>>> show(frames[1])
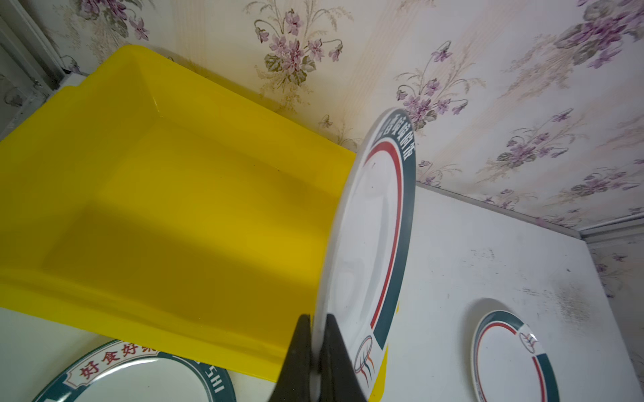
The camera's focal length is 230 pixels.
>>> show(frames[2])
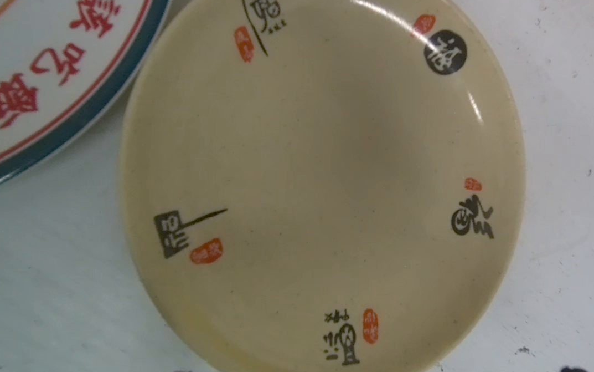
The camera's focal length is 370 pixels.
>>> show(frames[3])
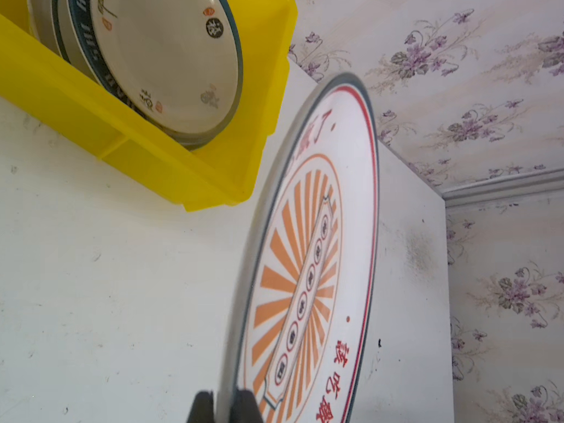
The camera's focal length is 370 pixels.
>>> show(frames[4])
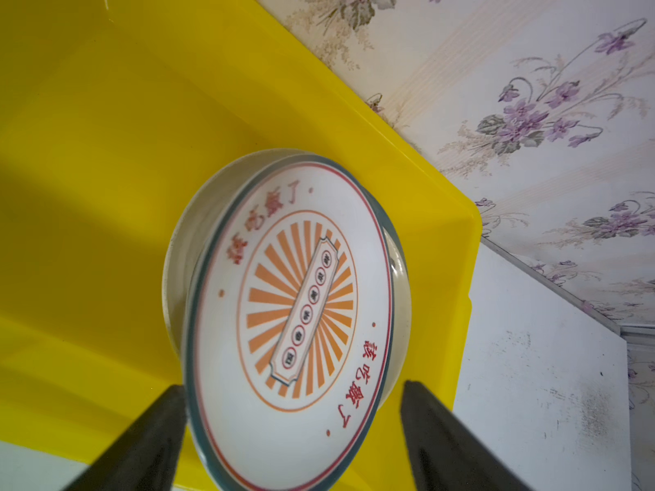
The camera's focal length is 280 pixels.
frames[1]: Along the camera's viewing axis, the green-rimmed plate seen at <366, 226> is 15cm out.
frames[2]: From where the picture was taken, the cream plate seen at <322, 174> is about 15cm away.
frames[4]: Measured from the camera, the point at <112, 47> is 20cm away.
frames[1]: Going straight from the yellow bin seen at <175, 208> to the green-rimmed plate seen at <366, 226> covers 25cm.
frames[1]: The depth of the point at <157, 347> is 17cm.
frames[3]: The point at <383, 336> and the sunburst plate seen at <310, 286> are 50cm apart.
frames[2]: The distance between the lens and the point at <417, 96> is 15cm.
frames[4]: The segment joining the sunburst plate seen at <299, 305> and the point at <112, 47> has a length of 24cm.
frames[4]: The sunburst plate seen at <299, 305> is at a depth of 17cm.
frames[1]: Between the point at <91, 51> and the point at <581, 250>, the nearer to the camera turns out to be the point at <91, 51>.
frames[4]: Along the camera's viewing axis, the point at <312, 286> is 18cm out.
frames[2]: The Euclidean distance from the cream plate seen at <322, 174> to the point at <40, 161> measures 8cm.
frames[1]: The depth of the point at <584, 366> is 43cm.
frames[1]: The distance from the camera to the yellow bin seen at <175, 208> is 29cm.
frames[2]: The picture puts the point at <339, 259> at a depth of 15cm.
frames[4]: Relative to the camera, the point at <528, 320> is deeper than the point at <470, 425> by 10cm.
